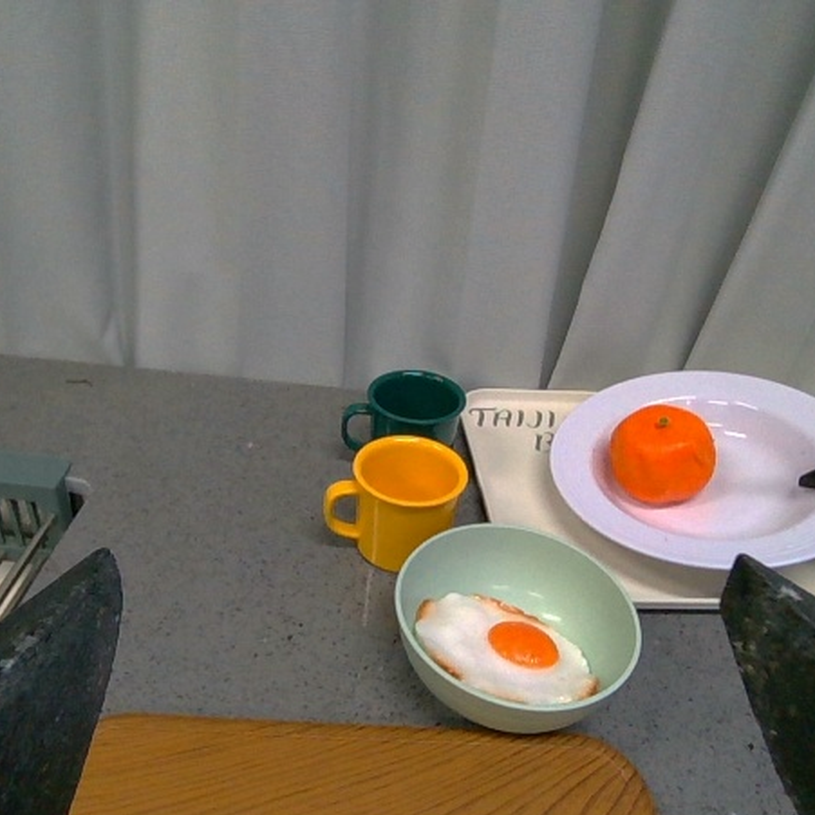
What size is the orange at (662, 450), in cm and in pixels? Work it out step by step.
Real size ≈ 7.5 cm
Edge pixels: (662, 405), (662, 505)
Size in the image = 505 - 405 = 100 px
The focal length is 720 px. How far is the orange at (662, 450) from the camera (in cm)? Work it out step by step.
Depth = focal length * real size / size in the image = 720 * 7.5 / 100 = 54.0 cm
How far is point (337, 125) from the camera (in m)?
0.56
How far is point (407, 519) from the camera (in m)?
0.46
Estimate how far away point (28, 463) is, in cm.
57.2
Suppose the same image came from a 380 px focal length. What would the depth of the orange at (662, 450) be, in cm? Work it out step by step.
Depth = focal length * real size / size in the image = 380 * 7.5 / 100 = 28.5 cm
